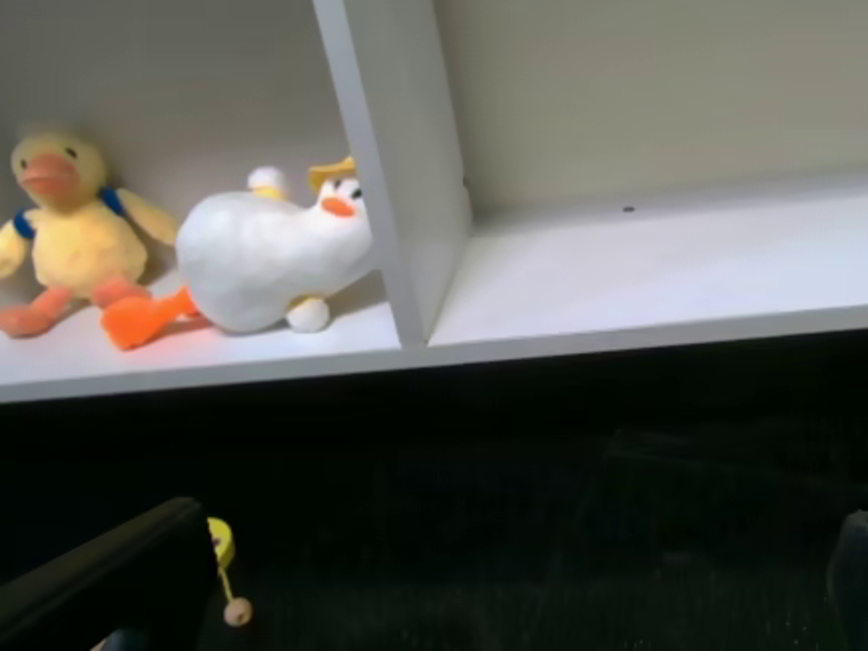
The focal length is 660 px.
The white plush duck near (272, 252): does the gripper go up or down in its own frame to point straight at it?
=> down
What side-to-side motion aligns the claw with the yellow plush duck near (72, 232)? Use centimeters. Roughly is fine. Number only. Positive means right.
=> -29
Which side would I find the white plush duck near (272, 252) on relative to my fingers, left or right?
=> left
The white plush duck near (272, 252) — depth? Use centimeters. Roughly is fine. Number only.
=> 33
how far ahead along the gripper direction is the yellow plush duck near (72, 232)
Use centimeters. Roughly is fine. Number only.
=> 31
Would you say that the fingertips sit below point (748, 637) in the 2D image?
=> no
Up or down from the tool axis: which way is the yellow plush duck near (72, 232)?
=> down
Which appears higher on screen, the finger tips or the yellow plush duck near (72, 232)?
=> the yellow plush duck near (72, 232)
